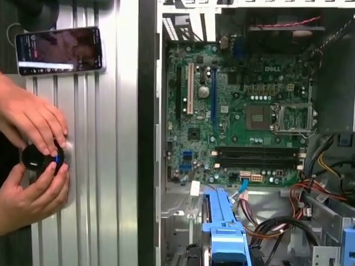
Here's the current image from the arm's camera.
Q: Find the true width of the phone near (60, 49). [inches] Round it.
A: 3
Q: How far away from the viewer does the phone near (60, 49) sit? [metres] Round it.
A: 0.47
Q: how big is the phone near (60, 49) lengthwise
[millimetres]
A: 165
